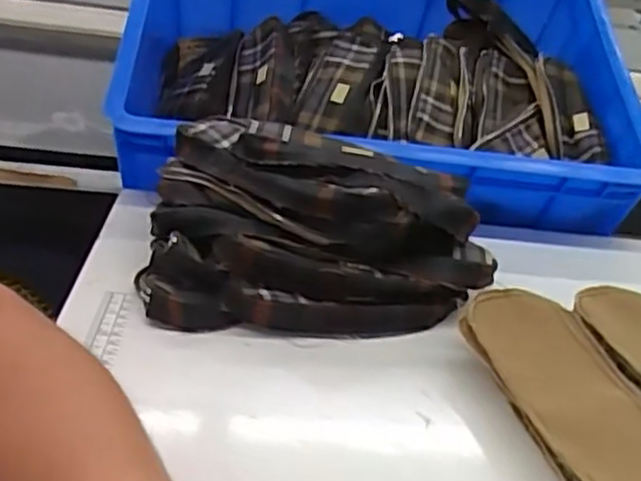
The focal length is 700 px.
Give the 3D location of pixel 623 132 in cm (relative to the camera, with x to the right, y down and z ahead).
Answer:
(30.3, -10.8, 70.9)

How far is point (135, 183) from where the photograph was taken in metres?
0.658

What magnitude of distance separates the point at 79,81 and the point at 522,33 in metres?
0.545

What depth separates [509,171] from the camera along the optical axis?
0.652 m

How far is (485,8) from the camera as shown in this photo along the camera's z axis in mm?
818

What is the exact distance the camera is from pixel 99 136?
0.816m

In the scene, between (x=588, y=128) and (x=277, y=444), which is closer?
(x=277, y=444)

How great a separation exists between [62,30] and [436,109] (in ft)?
1.727

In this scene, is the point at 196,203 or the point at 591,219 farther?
the point at 591,219

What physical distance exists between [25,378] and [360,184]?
26.9cm

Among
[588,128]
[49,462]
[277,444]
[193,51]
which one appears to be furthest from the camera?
[193,51]

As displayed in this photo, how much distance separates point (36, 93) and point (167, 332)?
523mm

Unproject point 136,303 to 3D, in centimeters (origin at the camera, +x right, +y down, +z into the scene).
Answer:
(-13.2, 4.6, 50.4)

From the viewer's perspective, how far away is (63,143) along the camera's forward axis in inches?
31.98

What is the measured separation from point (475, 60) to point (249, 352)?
48.3cm

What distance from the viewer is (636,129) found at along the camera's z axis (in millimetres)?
700

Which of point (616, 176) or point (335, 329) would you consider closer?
point (335, 329)

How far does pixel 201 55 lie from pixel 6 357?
0.582 meters

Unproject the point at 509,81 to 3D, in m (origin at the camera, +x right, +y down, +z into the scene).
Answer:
(0.216, -0.181, 0.806)

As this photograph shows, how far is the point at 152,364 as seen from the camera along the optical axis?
0.475 metres

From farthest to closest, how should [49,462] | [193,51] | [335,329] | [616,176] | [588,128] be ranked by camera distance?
[193,51] → [588,128] → [616,176] → [335,329] → [49,462]

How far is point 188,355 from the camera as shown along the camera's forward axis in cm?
47.6

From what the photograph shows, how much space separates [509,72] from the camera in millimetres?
812
